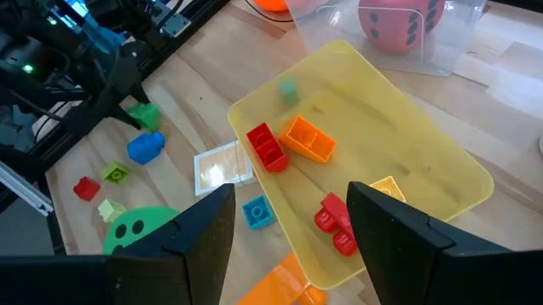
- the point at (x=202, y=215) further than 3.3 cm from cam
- yes
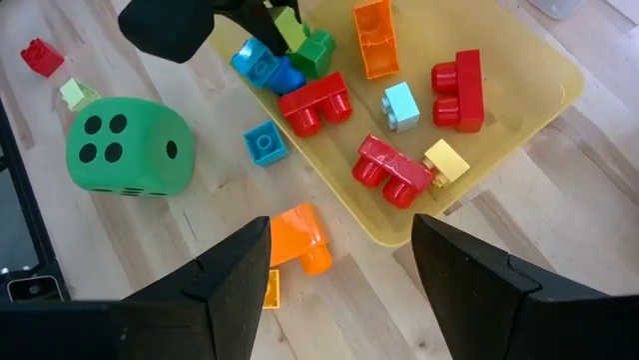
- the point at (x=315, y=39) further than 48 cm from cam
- no
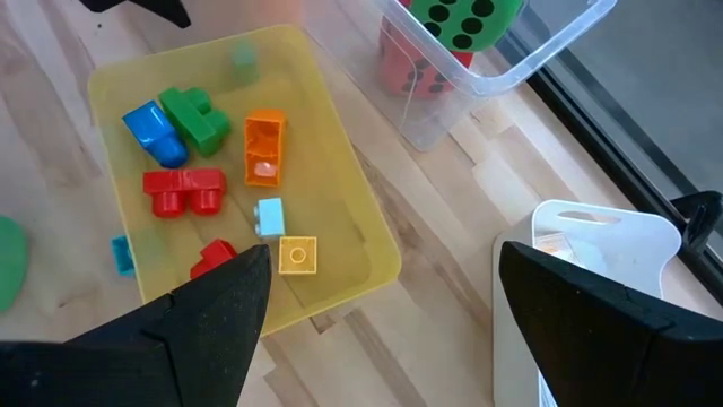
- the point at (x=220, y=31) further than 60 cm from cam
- no
